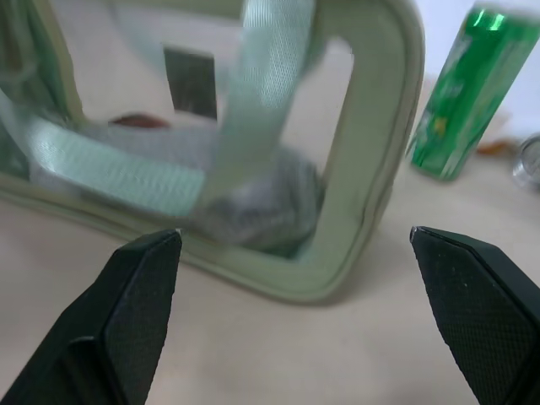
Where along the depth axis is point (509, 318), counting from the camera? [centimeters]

approx. 6.2 cm

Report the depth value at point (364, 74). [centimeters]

approx. 11.8 cm

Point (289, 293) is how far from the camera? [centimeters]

approx. 18.2 cm

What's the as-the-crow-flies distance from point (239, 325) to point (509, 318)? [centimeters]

approx. 12.9 cm

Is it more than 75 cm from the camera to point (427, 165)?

no

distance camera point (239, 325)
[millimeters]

approx. 169 mm

